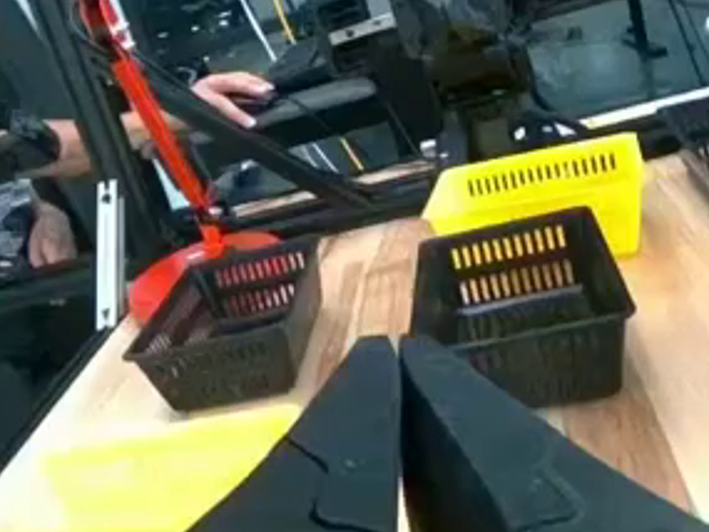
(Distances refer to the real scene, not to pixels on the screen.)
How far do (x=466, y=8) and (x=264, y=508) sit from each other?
504 millimetres

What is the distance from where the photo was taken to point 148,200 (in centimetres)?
78.8

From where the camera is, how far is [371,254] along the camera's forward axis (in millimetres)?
717

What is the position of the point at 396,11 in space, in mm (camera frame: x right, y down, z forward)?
(28, -173, 543)

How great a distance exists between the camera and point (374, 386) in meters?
0.09

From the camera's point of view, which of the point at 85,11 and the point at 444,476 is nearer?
the point at 444,476

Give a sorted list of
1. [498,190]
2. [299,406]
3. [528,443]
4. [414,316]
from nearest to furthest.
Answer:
[528,443], [414,316], [299,406], [498,190]

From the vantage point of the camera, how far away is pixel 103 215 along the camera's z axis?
0.77 m

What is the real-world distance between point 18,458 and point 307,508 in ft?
1.80

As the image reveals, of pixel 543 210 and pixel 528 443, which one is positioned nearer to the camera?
pixel 528 443

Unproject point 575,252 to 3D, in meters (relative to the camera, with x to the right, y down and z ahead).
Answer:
(0.137, -0.009, 0.508)

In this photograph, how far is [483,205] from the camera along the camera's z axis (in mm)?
573

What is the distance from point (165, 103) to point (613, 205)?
0.35 metres

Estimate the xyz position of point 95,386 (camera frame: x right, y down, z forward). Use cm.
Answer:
(-20.0, 9.3, 62.0)

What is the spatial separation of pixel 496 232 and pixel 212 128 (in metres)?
0.34

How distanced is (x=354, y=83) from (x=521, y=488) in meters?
1.17

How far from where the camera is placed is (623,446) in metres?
0.39

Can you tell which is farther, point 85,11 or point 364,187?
point 364,187

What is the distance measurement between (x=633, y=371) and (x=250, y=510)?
41.6 cm

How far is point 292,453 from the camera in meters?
0.07

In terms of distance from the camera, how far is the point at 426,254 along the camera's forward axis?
1.662 feet

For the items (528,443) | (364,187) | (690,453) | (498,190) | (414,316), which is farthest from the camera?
(364,187)

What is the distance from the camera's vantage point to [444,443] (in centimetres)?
7.8
